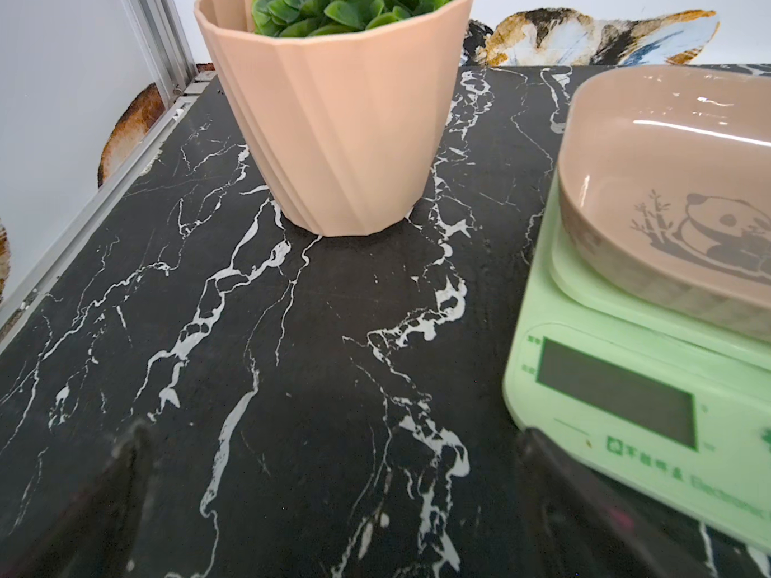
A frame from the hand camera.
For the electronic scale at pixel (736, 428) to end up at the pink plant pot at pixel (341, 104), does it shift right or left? Left
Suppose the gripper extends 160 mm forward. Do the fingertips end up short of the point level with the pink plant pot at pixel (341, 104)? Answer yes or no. No
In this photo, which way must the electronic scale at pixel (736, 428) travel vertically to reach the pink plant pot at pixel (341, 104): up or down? Up
